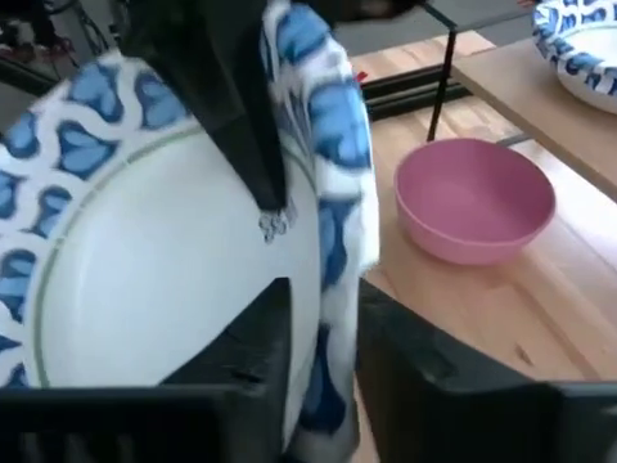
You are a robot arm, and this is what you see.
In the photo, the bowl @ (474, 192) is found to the right of the gripper.
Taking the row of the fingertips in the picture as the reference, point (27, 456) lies below it.
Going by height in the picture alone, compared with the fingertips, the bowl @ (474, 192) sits higher.
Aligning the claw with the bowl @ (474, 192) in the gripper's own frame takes 19.5 cm to the right and 6.6 cm down.
